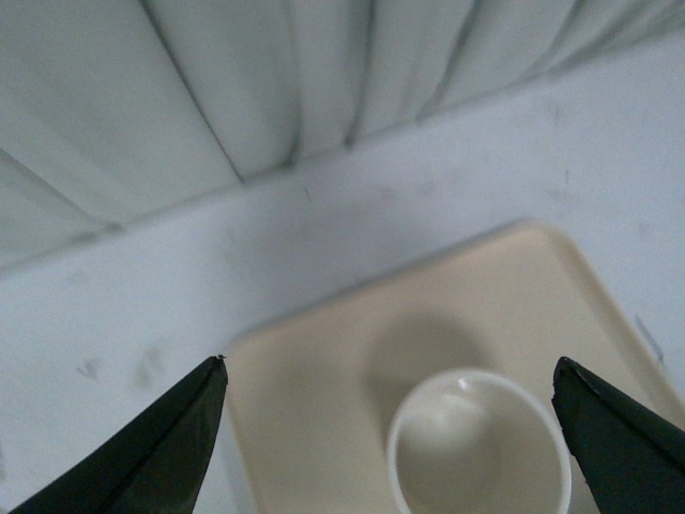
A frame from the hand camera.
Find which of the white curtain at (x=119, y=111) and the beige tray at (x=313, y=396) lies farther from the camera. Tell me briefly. That's the beige tray.
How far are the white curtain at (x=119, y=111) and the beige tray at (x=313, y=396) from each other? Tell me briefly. roughly 0.217 m
